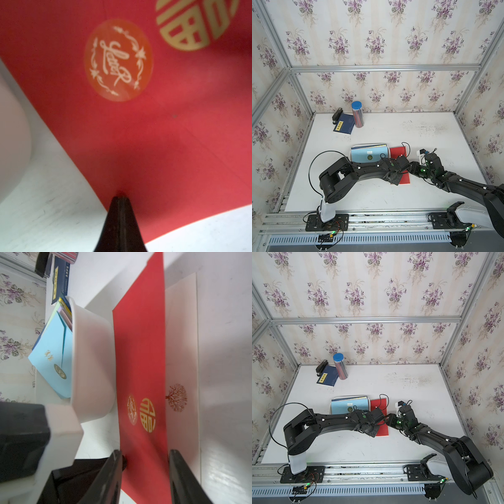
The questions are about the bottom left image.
### What's the sideways correction so the jaws line up with the tree seal near (x=177, y=397)?
3.3 centimeters right

### In the wrist-mounted camera's picture, how far above or below the tool's aim does the tree seal near (x=177, y=397) appear?
1.2 centimeters up

### If we only count the gripper's forward direction, how far is the tree seal near (x=177, y=397) from the fingertips?
approx. 4.8 centimeters

